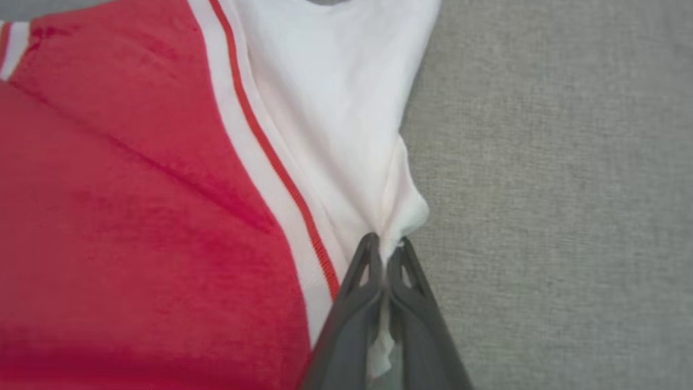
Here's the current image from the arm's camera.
[request] The point at (x=478, y=88) — depth?
[reply] The point at (x=478, y=88) sits about 14.1 cm away.
[request] The point at (x=114, y=68) — depth?
[reply] It's 14.0 cm away.
[request] What's the camera depth reading for the point at (x=532, y=280)?
[reply] Roughly 11.8 cm.
[request] Which is the more faraway one, the point at (x=70, y=21) or the point at (x=676, y=379)?
[reply] That would be the point at (x=70, y=21).
[request] What's the distance from my viewpoint to the point at (x=300, y=77)?
[reply] Around 11.9 cm.
[request] What's the depth of the point at (x=289, y=233) in this frame?
[reply] Depth: 11.6 cm.
